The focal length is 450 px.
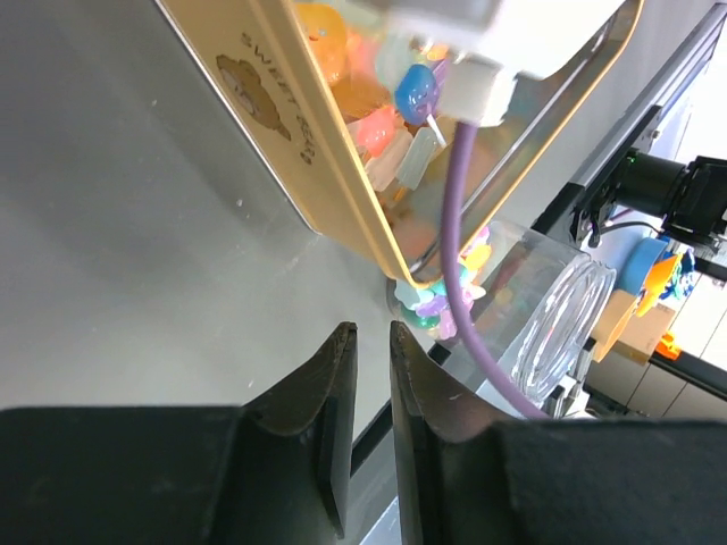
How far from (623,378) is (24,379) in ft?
16.212

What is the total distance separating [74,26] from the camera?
0.343 ft

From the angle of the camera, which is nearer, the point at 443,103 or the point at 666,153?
the point at 443,103

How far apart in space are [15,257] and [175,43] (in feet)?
0.236

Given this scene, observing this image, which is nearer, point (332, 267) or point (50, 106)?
point (50, 106)

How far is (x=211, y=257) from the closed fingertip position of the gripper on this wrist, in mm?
65

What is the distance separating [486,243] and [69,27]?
0.219 m

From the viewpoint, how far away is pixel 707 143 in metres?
0.750

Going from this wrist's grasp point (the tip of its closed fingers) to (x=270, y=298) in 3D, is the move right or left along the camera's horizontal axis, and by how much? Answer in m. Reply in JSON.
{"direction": "left", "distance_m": 0.044}

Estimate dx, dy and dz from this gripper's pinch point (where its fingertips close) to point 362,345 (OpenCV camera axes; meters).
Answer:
(-0.005, 0.026, 0.127)

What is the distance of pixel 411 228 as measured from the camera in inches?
7.65

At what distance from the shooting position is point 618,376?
427.2 cm

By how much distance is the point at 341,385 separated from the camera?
90mm

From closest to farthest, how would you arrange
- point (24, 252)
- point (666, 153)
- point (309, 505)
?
1. point (309, 505)
2. point (24, 252)
3. point (666, 153)

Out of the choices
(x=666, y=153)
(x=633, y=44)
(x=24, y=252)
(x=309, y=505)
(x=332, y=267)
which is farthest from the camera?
(x=666, y=153)

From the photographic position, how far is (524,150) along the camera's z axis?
0.202m

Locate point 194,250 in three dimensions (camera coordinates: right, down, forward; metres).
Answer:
(-0.062, -0.008, 0.156)

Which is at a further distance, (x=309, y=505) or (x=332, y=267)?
(x=332, y=267)

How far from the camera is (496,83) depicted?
0.131 metres

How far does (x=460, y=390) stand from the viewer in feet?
0.286

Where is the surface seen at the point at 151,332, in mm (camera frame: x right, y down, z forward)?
(-78, 21, 158)

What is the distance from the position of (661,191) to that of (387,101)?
0.431m

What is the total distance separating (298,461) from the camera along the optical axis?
47mm

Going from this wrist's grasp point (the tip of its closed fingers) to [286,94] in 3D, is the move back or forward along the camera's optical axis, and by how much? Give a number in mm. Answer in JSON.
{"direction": "back", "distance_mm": 39}

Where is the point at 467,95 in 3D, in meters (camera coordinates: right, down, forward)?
(0.031, -0.055, 0.138)

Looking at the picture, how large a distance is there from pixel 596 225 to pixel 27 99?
52.4 cm

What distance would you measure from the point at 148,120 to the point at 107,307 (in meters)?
0.060
